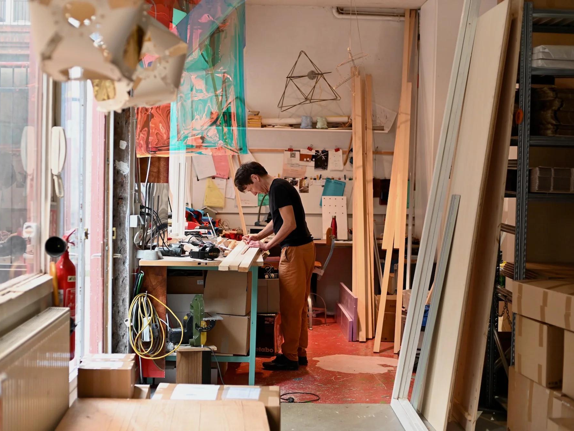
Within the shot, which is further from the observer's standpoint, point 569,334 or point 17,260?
point 569,334

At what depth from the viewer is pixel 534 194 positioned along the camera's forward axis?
122 inches

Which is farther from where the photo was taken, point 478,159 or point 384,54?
point 384,54

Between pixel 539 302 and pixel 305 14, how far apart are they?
441 centimetres

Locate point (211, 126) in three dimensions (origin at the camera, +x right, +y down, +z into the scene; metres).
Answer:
(-0.48, -0.56, 3.48)

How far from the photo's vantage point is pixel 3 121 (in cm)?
197

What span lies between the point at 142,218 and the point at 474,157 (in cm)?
216

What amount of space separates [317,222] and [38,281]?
14.4 ft

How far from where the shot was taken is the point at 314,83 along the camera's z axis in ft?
20.5

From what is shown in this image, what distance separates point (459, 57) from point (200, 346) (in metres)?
2.43

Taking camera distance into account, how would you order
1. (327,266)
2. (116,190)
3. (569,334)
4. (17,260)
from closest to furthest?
(17,260), (569,334), (116,190), (327,266)

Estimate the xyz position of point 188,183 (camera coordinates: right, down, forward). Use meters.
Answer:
(-1.03, -0.33, 5.77)

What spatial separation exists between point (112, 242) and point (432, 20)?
387cm

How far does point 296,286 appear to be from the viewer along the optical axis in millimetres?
4232

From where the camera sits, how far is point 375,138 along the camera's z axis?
6253 mm

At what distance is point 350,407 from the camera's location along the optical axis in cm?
354

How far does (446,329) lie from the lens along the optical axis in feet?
10.5

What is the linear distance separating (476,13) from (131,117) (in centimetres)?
223

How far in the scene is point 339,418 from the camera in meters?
3.35

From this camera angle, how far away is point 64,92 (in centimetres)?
261

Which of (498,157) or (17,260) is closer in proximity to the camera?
(17,260)

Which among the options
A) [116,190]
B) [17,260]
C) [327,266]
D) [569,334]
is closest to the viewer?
[17,260]

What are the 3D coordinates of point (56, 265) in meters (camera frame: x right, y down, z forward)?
(-0.97, 0.21, 2.30)
